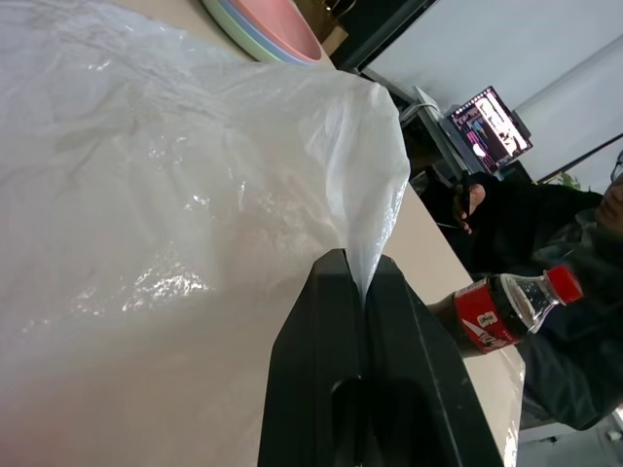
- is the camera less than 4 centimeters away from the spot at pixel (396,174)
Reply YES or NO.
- NO
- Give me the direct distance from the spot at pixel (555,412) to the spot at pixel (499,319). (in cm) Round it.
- 72 centimeters
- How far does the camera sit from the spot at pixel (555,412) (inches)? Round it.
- 33 inches
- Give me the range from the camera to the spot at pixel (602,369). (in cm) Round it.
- 80 centimeters
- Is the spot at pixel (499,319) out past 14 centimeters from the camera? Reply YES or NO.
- YES
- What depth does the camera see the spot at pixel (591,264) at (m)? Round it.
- 0.84 meters
